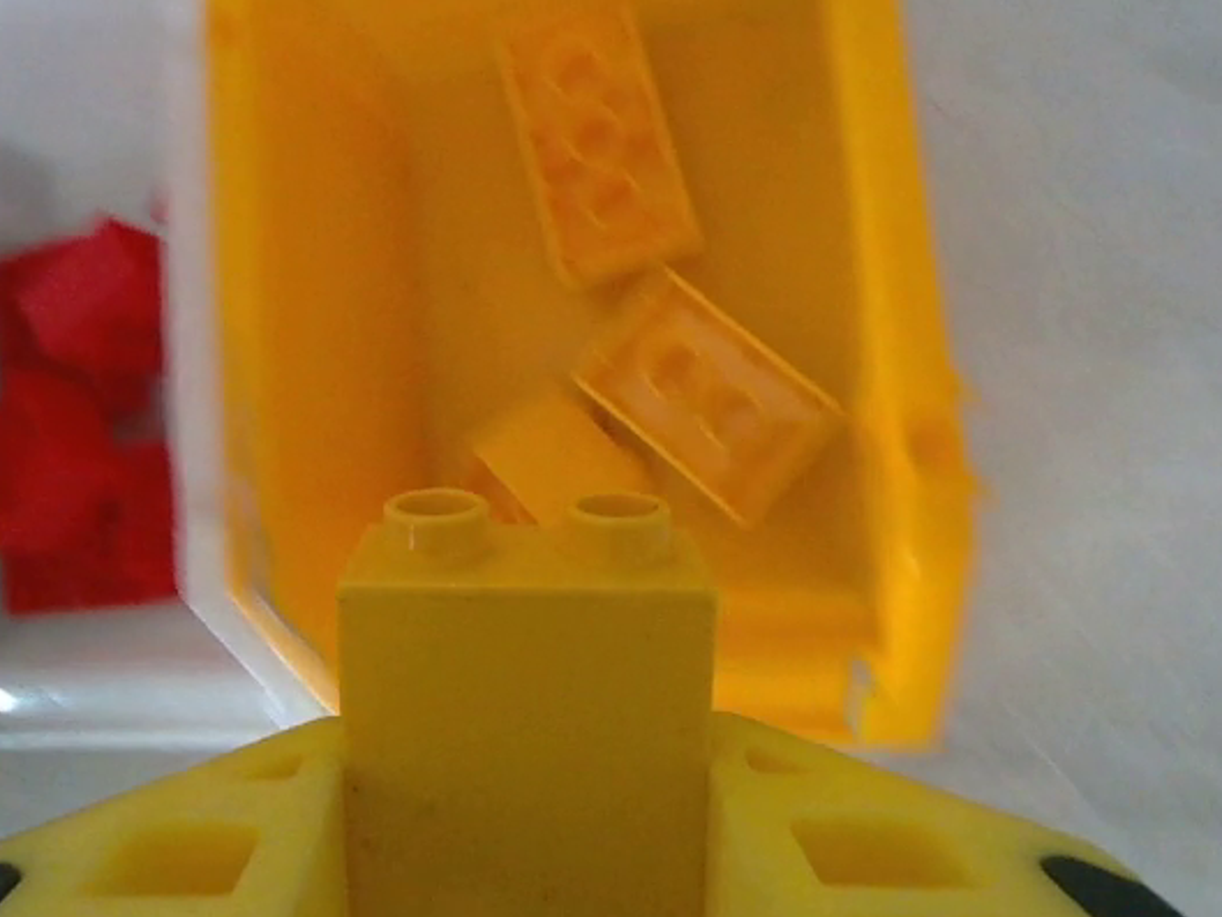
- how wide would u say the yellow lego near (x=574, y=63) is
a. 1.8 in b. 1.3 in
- b. 1.3 in
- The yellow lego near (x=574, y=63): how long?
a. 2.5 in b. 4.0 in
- a. 2.5 in
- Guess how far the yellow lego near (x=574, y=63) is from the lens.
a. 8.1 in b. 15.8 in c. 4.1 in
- a. 8.1 in
